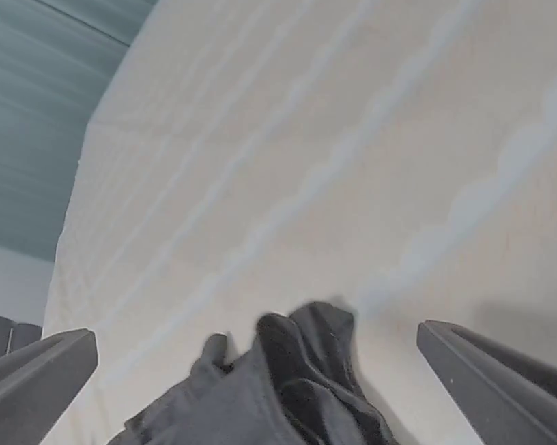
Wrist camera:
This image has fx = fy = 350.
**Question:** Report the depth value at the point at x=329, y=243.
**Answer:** 19.1 centimetres.

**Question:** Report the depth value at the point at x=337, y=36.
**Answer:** 22.6 centimetres.

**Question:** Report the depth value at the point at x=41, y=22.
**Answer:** 112.2 centimetres.

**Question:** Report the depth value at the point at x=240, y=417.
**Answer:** 17.4 centimetres.

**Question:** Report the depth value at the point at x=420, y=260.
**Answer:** 14.9 centimetres.

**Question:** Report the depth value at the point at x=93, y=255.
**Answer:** 53.7 centimetres.

